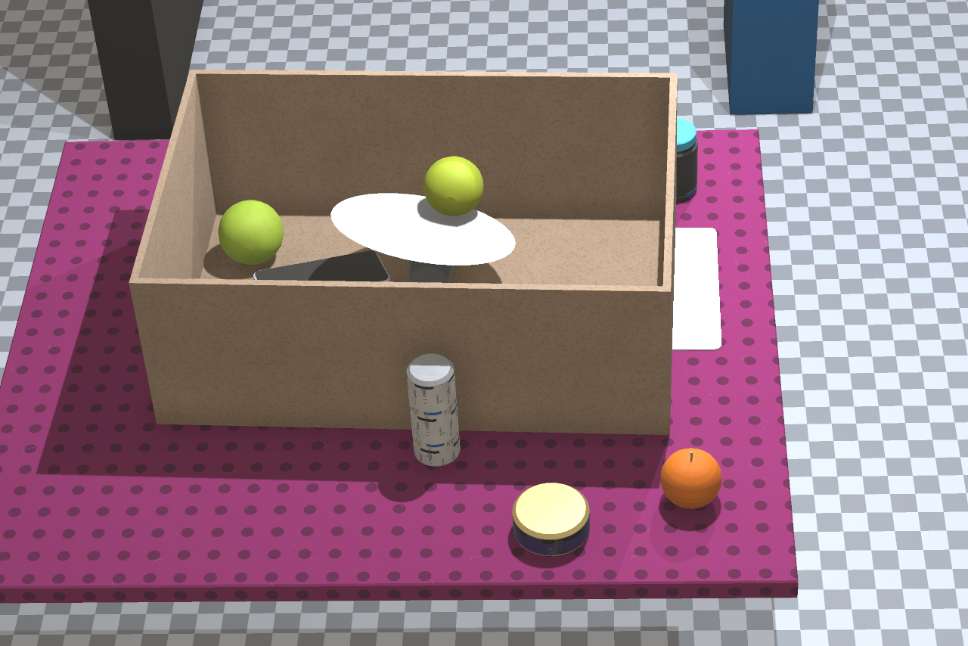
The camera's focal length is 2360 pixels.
Which is further into the scene, pixel (788, 41) or pixel (654, 255)? Tell me briefly.
Pixel (788, 41) is farther.
What is the Euclidean distance between the plate located at (421, 230) and the can located at (550, 519)? Tell me briefly.
Roughly 0.46 metres.
Would you say the can located at (550, 519) lies more than 1.6 metres from where the camera is?
yes
How far away does pixel (688, 70) sit from the point where this was shot? Tell me briefly.
4.32 metres.
